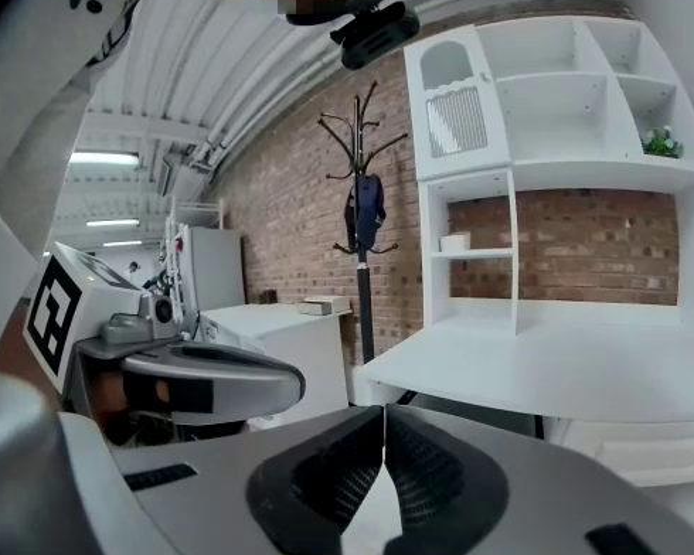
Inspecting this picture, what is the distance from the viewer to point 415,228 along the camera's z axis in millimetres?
989

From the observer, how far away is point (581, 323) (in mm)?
433

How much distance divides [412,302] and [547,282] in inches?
24.02

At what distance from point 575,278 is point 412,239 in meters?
0.73

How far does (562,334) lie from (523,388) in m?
0.33

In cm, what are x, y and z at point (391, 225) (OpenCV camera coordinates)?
(22.1, -26.5, 106.9)

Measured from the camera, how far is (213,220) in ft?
8.51

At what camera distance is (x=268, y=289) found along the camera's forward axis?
5.883 ft

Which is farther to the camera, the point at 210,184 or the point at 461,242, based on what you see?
the point at 210,184

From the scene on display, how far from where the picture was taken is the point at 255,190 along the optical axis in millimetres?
1879

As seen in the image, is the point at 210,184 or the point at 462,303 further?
the point at 210,184

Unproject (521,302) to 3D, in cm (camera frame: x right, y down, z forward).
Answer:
(64.8, 8.1, 64.0)

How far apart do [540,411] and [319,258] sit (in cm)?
131.9

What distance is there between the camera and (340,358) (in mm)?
1267

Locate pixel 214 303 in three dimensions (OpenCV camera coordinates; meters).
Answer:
(-1.356, 0.240, 2.069)

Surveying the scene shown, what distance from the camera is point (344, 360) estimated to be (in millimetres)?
1312

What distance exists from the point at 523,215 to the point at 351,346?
112.3 centimetres

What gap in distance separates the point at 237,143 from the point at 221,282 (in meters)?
1.53

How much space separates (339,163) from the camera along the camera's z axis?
4.158 feet

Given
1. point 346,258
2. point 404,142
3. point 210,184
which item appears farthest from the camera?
point 210,184

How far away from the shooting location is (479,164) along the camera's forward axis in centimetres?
51.9

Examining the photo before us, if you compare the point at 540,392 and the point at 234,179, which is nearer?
the point at 540,392

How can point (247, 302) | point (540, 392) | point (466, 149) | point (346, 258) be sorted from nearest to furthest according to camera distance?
point (540, 392)
point (466, 149)
point (346, 258)
point (247, 302)
